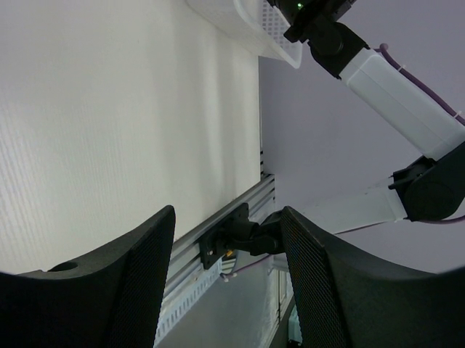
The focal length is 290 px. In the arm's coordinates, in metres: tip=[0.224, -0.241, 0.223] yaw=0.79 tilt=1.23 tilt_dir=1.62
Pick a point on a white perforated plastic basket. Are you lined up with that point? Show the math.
White perforated plastic basket: pixel (251, 22)
Spot straight below the gripper: (10, 184)
Error right in the picture: about 0.263 m
Error up in the picture: about 0.209 m
Picture right, in the arm's axes = (cos(yaw), sin(yaw)) = (cos(0.79), sin(0.79)) = (0.704, 0.710)
Picture up, in the arm's axes = (-sin(yaw), cos(yaw)) = (-0.710, 0.704)
Move = error right * picture right + error up * picture up = 0.263 * (0.704, 0.710) + 0.209 * (-0.710, 0.704) = (0.037, 0.334) m
Target = tip + move = (0.224, -0.241) + (0.037, 0.334) = (0.261, 0.093) m
Distance to move = sqrt(0.037^2 + 0.334^2) = 0.336 m
Lined up (within 0.02 m)? 0.336 >= 0.02, so no
